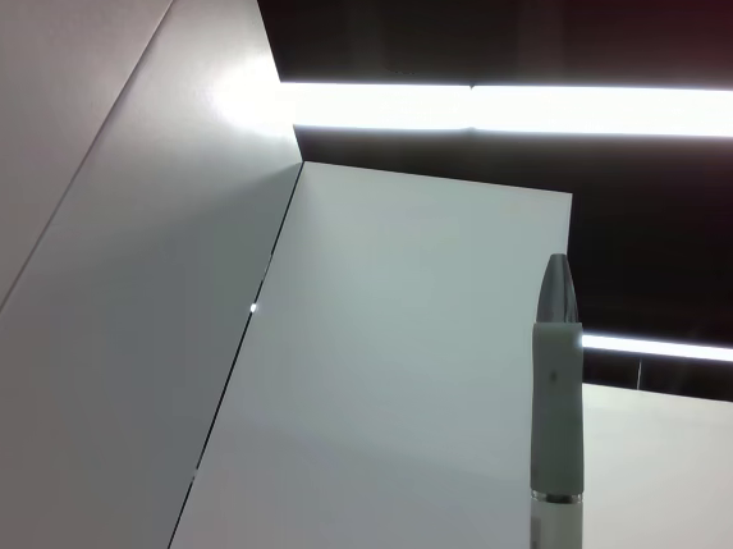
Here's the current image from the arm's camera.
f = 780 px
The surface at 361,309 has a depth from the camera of 1040 millimetres.
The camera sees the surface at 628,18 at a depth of 3038 millimetres.
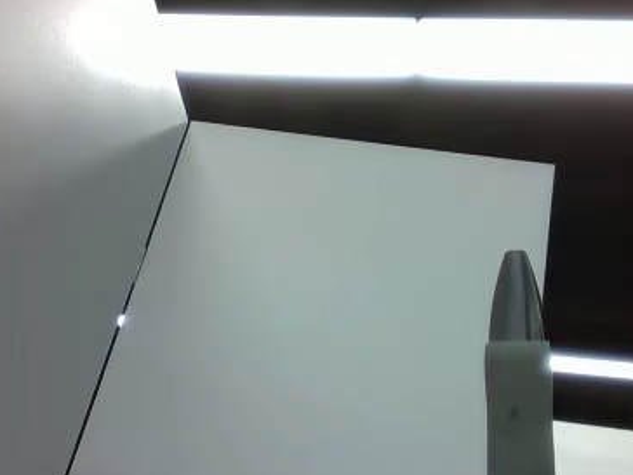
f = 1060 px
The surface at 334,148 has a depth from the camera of 1169 millimetres.
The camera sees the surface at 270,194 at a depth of 1134 millimetres.
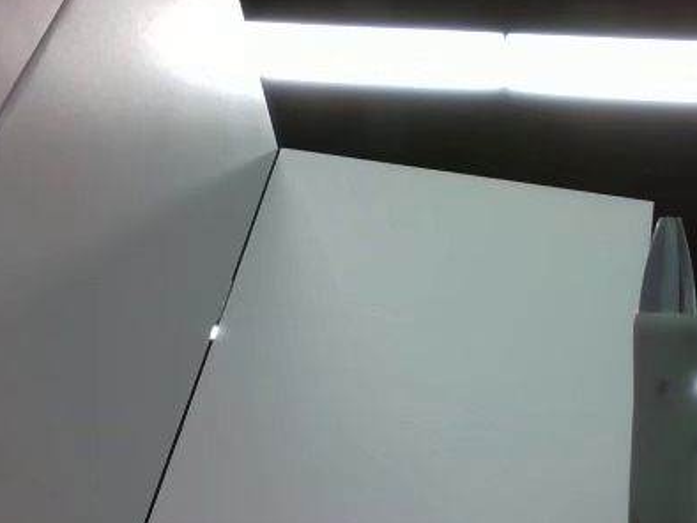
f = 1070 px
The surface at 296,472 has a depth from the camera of 956 millimetres.
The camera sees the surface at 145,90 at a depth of 842 millimetres.
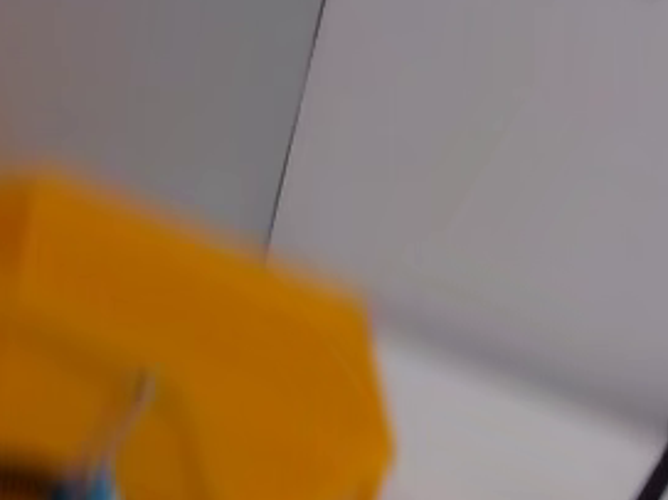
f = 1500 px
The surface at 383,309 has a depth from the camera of 1017 millimetres.
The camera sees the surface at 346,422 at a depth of 659 millimetres.
